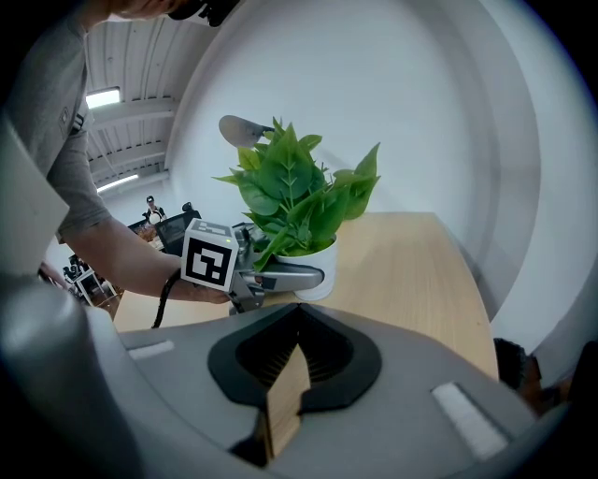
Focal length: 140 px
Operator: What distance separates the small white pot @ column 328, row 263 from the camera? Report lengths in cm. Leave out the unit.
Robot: 20.1
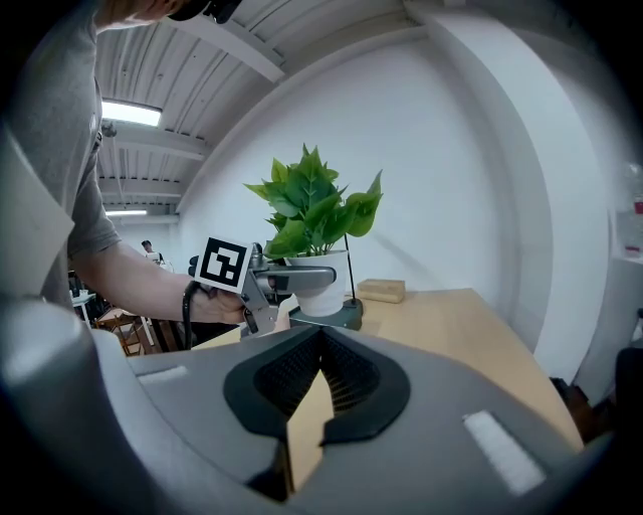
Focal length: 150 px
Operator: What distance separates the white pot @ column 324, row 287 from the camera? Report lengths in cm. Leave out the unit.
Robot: 19.8
